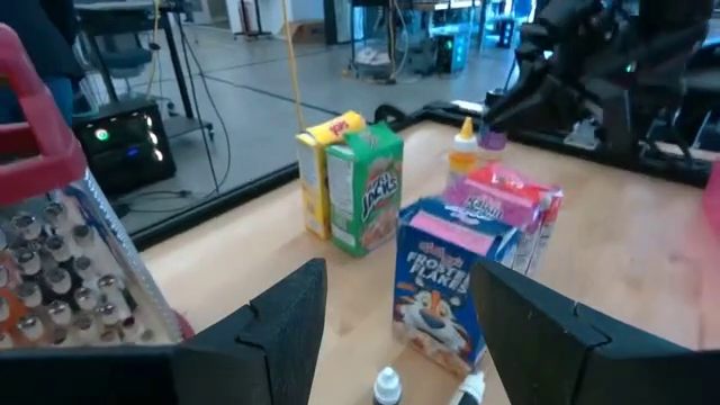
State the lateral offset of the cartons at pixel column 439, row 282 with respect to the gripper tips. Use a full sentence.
The lateral offset of the cartons at pixel column 439, row 282 from the gripper fingertips is 0.041 m to the right.
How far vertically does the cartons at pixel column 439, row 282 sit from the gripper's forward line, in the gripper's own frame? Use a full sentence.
The up/down offset of the cartons at pixel column 439, row 282 from the tool axis, in the end effector's frame, is 0.078 m down.
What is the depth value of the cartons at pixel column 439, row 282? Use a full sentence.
The distance from the camera to the cartons at pixel column 439, row 282 comes out to 0.248 m.
